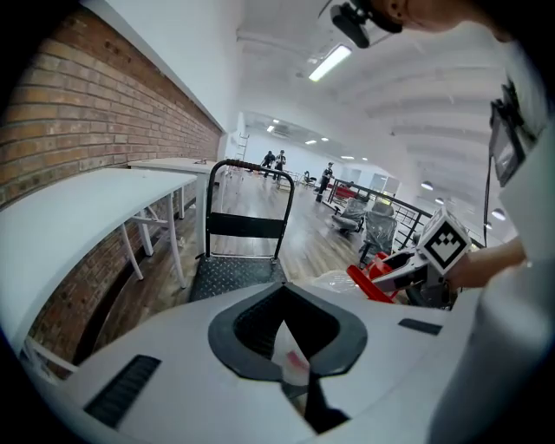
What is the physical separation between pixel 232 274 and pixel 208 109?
2001 mm

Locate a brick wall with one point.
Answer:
(77, 113)

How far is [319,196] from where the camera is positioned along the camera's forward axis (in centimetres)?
469.5

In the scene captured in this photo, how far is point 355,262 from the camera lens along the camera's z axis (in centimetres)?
157.7

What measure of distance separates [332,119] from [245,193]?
3383 mm

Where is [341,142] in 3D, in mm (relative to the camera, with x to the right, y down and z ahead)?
(1919, -2457, 3545)

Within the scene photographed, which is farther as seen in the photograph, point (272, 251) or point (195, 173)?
point (272, 251)

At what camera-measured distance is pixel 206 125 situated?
172.1 cm

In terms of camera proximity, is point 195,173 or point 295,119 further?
point 295,119

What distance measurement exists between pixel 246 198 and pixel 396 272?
9.822ft

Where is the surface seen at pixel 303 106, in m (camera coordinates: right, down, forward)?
(0.631, -3.156, 2.899)

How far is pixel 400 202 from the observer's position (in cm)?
213.4

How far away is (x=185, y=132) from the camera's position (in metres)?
1.15

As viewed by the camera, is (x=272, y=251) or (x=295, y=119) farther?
(x=295, y=119)

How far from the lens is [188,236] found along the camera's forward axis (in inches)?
47.96

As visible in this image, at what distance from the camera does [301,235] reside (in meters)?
1.93

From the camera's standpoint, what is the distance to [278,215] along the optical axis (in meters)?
2.45

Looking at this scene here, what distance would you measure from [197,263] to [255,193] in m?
2.75
